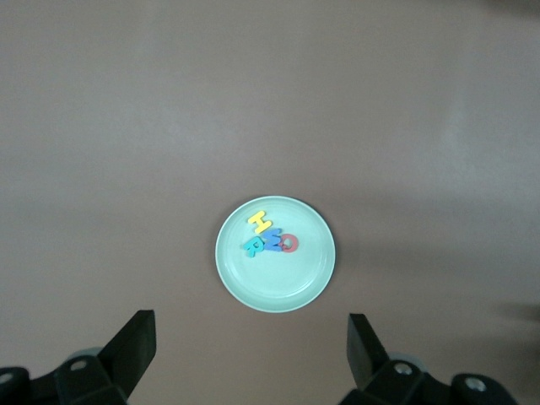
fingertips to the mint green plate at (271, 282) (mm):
412
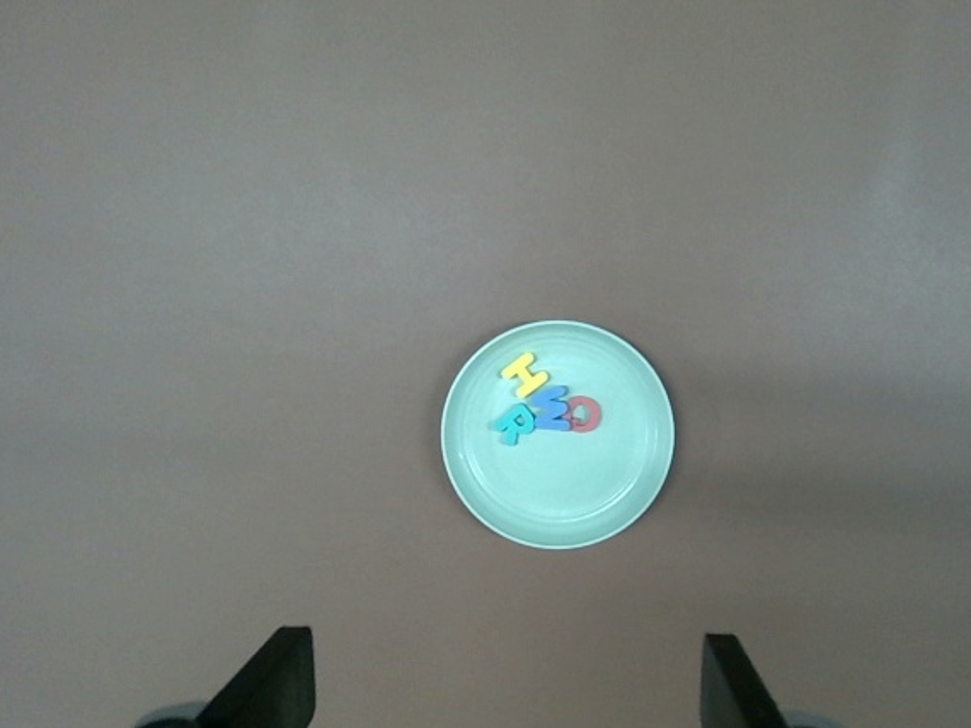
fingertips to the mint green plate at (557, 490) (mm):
431
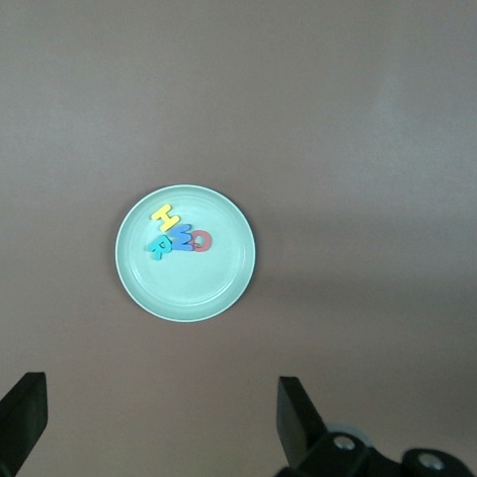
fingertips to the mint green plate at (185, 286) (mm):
424
